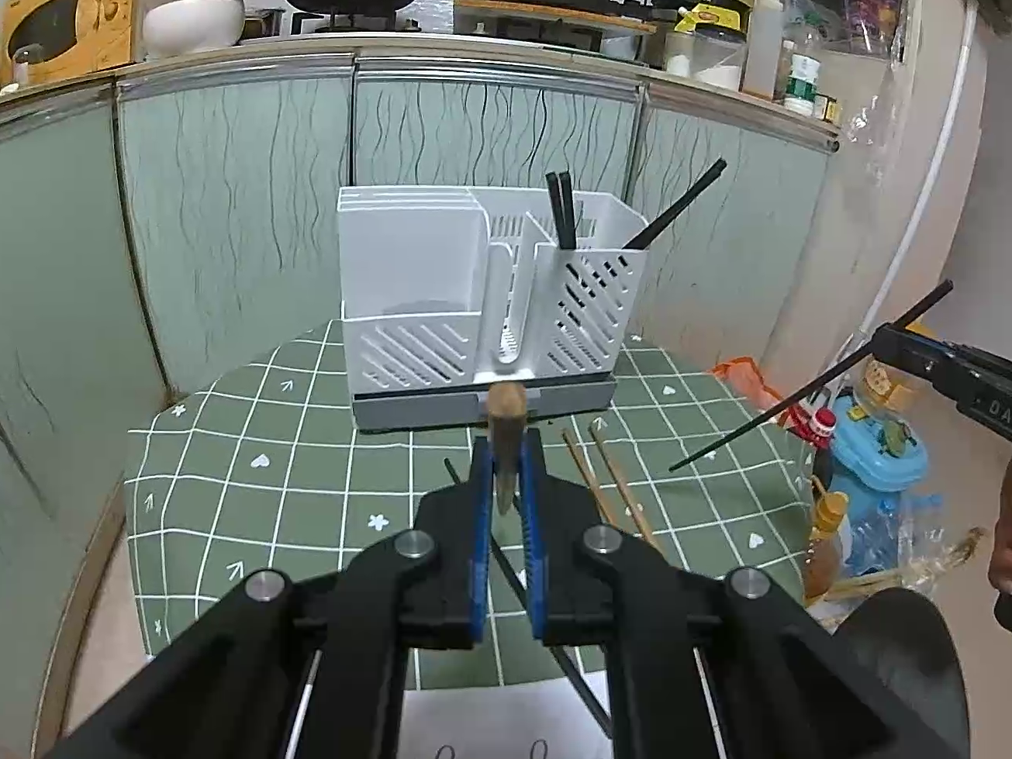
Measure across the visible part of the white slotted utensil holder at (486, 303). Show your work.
Physical span ≈ 24.0 cm
Opposite edges: (343, 311), (637, 300)
Span in pixels = √((637 - 343)² + (311 - 300)²) = 294 px
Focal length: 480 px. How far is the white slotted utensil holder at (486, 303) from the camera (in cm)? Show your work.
Distance = focal length · physical span / span in pixels = 480 · 24.0 / 294 = 39.2 cm
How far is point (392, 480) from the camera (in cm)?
34.6
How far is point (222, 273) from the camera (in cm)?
75.1
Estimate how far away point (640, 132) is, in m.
0.69
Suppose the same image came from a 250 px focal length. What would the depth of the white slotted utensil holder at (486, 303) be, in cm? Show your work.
Distance = focal length · physical span / span in pixels = 250 · 24.0 / 294 = 20.4 cm
